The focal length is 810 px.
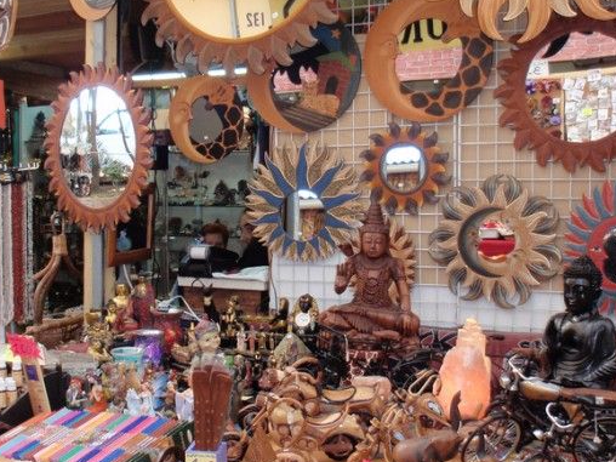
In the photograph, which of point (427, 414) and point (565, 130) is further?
point (565, 130)

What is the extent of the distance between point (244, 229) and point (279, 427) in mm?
2369

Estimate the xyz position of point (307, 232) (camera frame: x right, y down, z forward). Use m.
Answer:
(-0.01, 0.01, 3.91)

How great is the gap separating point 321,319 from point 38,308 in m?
2.02

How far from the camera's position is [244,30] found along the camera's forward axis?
3628 millimetres

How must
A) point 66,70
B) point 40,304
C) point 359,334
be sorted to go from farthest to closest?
point 66,70, point 40,304, point 359,334

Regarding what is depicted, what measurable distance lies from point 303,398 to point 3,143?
192 inches

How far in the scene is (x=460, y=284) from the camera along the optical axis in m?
3.62

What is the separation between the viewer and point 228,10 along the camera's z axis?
3663 mm

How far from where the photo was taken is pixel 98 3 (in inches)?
162

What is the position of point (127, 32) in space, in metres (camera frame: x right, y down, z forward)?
(-0.97, -1.07, 4.28)

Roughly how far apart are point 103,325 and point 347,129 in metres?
1.49

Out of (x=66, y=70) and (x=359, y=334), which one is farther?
(x=66, y=70)

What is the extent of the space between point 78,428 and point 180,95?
1.77 metres

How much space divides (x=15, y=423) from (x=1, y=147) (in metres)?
4.15

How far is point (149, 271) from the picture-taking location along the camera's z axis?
5.25 meters

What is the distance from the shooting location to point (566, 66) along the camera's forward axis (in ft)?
11.1

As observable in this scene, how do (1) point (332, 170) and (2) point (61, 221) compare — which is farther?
(2) point (61, 221)

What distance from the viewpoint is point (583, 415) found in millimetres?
2421

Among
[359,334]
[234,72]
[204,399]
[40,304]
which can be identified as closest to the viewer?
[204,399]

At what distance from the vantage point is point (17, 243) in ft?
15.0

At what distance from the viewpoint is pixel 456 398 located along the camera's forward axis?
256 centimetres

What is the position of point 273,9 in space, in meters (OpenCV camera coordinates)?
(-0.15, -0.98, 3.57)
